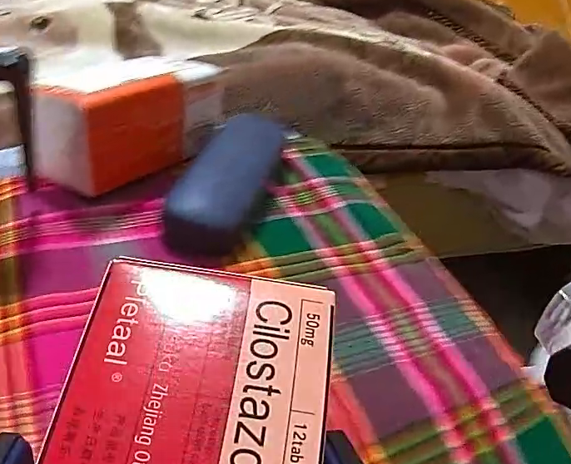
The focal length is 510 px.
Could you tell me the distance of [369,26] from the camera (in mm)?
1227

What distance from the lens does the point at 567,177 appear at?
2.365 feet

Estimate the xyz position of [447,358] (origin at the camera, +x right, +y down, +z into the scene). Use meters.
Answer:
(0.090, 0.065, 0.264)

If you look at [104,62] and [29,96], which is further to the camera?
[104,62]

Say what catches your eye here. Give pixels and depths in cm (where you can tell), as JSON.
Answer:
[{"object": "brown blanket", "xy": [346, 72], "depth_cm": 66.5}, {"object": "orange-white box", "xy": [121, 122], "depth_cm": 30.3}, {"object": "dark blue glasses case", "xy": [221, 193]}]

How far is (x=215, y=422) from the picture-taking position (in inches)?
3.96

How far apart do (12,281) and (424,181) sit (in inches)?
22.81

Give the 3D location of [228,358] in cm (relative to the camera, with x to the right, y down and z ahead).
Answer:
(-1.2, 2.8, 11.1)

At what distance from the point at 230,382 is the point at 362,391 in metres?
0.144

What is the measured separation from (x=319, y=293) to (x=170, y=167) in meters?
0.259

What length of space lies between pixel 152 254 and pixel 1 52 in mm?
146

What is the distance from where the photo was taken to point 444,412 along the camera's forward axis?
0.235 meters

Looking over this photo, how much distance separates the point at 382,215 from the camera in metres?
0.359

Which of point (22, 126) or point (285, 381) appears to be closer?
point (285, 381)

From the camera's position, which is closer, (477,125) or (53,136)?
(53,136)

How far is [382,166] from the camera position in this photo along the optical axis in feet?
2.196

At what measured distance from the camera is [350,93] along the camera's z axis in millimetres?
648

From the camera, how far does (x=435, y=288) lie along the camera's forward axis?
309mm
